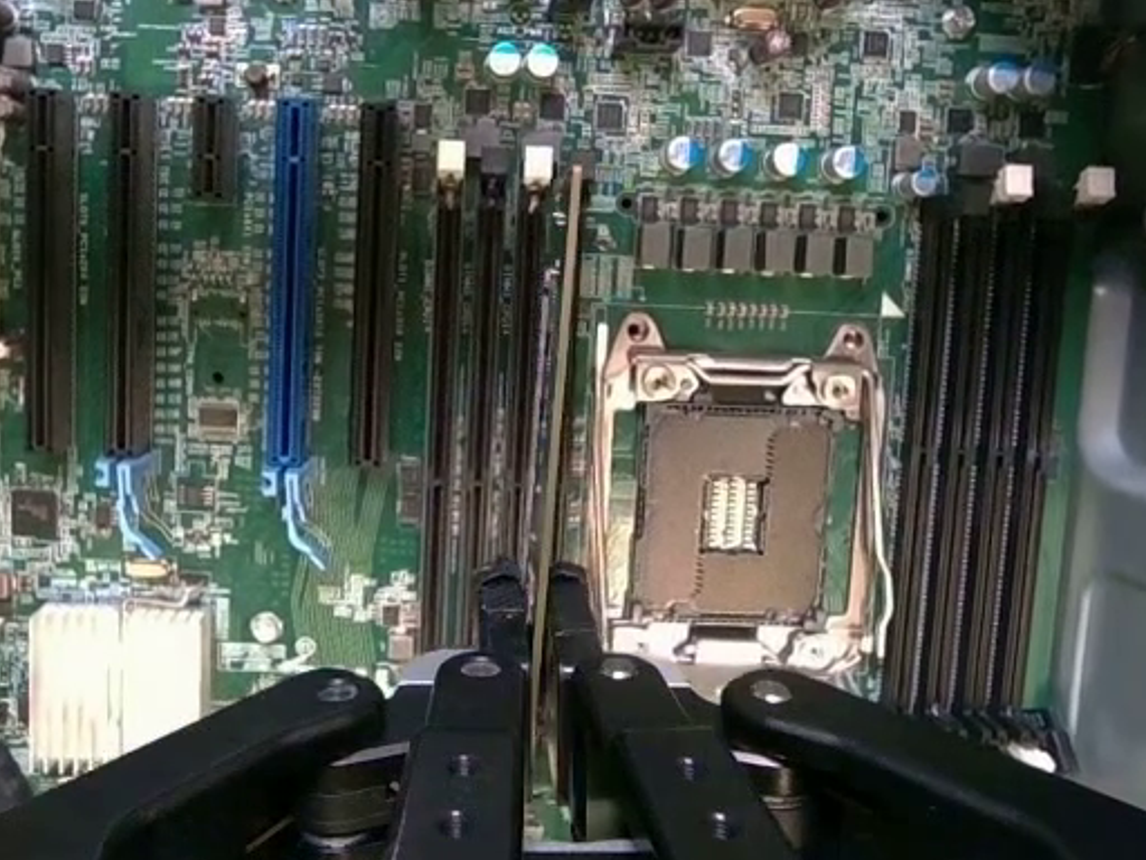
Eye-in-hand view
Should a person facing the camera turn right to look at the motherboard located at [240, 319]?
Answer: Yes
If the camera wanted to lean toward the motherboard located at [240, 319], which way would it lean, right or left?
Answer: Left
